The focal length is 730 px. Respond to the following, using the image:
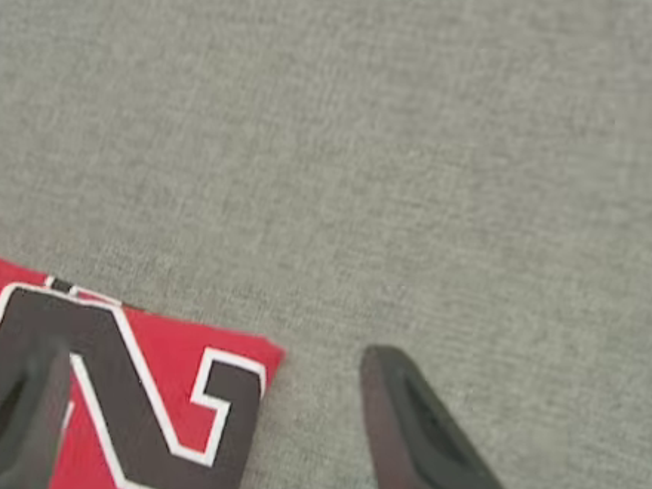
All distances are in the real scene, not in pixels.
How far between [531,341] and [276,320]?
2.58 inches

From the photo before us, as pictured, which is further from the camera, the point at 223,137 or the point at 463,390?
the point at 223,137

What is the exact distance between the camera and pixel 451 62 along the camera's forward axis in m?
0.228

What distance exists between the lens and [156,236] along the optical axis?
21.4cm

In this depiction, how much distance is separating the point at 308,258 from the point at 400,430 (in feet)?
0.392

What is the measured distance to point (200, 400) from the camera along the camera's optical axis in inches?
7.05

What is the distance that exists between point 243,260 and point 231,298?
0.039 ft

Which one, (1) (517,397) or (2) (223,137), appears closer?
(1) (517,397)

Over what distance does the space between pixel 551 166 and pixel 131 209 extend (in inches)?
4.71

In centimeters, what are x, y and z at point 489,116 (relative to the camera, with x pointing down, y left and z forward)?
(-3.6, -4.5, 22.1)

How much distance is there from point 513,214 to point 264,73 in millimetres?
85

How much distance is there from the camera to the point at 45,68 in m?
0.239

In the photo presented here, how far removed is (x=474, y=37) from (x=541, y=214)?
0.059 metres

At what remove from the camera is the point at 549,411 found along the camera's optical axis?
0.192 meters

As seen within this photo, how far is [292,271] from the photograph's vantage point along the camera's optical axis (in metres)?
0.208

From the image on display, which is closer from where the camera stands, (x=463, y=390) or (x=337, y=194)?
(x=463, y=390)

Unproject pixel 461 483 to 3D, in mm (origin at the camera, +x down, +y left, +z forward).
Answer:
(27, -15, 84)

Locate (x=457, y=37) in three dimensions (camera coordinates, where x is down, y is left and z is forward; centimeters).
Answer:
(-6.1, -3.7, 23.1)

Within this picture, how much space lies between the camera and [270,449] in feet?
0.632

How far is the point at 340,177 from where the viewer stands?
0.711ft

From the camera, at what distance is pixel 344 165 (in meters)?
0.218
